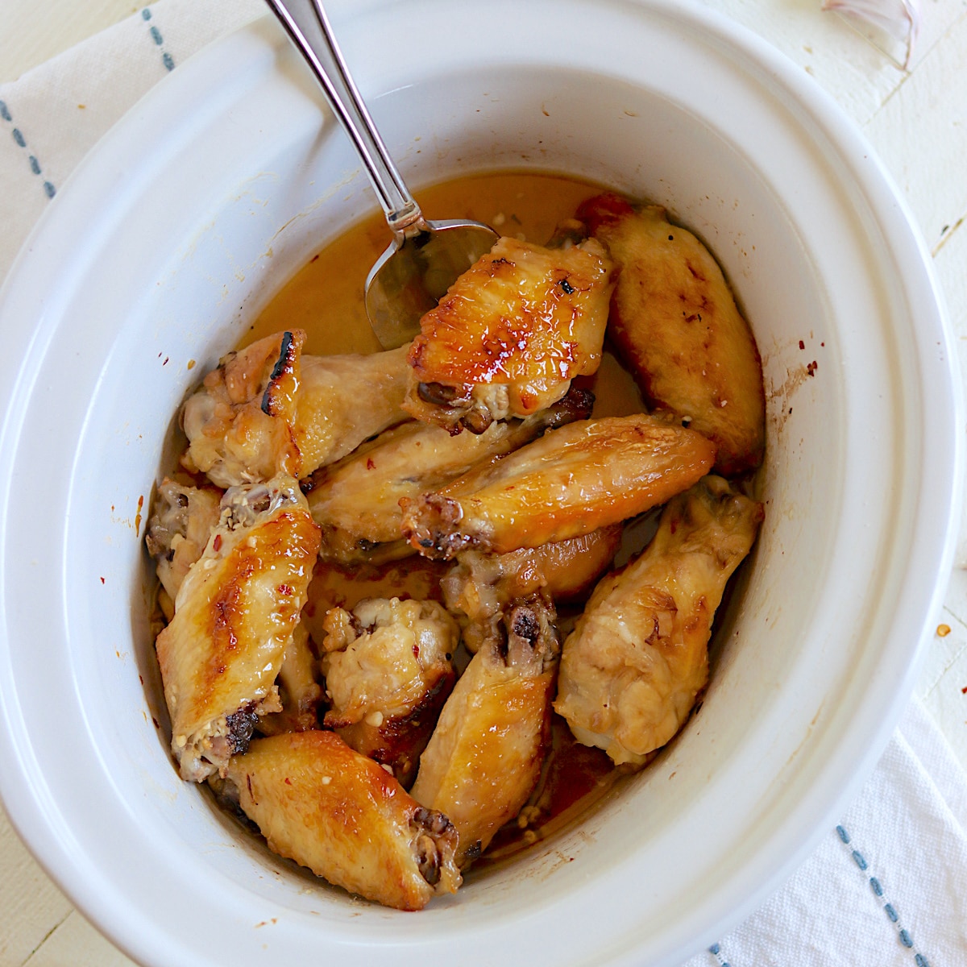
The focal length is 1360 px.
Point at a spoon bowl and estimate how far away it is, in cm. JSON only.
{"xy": [420, 275], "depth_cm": 41.6}
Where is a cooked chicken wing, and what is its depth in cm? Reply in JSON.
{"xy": [560, 487], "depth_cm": 37.5}
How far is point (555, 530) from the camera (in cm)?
37.7
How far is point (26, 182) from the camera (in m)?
0.428
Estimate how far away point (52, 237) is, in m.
0.356
